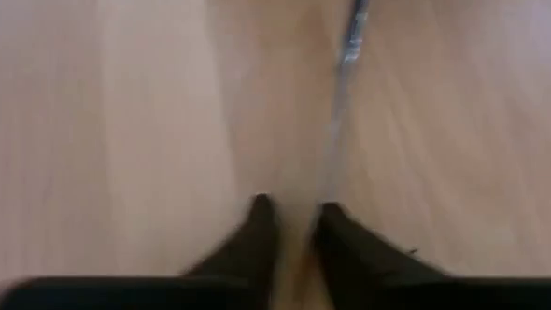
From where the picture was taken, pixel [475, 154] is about 10.6cm away.
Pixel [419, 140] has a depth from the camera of 10.9cm.
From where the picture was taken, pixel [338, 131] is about 11.2cm away.
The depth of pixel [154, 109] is 11.7cm.
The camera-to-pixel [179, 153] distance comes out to 11.4cm.
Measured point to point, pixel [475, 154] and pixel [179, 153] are 10.7cm apart.
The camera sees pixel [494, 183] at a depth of 10.4cm.
